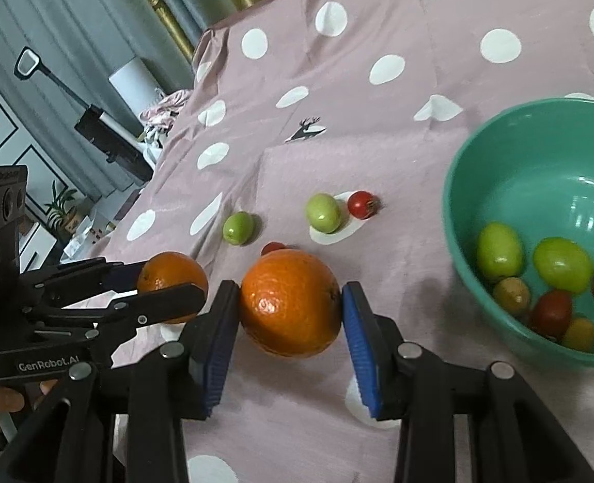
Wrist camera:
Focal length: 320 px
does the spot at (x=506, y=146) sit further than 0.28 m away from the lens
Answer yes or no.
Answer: No
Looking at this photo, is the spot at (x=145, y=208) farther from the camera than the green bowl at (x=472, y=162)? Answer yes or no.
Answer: Yes
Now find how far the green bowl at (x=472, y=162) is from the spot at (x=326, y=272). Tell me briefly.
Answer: roughly 0.159 m
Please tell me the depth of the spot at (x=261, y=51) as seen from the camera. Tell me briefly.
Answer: It's roughly 0.599 m from the lens.
